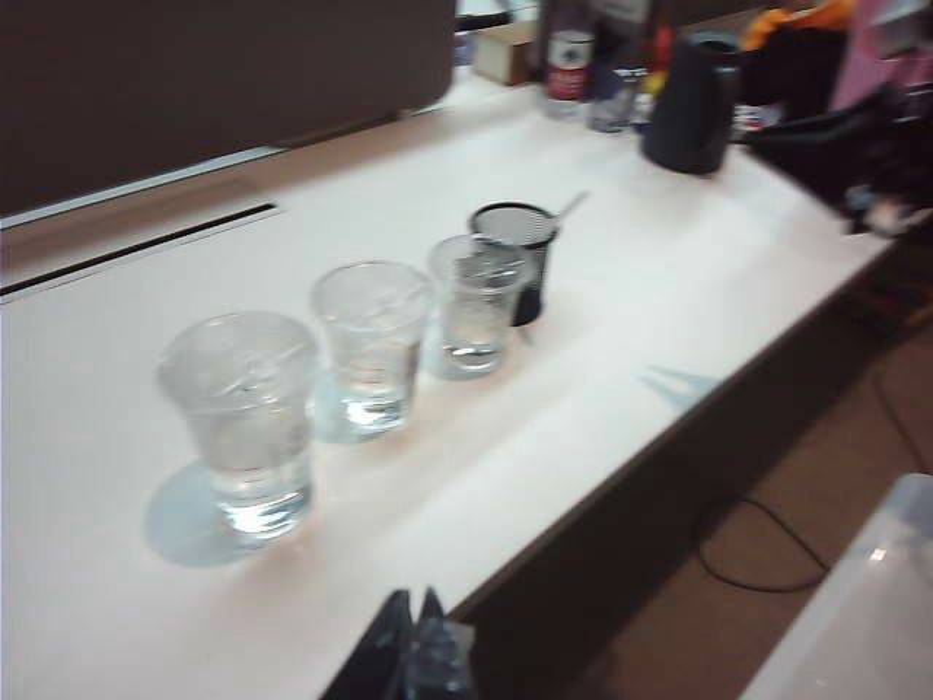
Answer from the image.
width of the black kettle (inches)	4.0
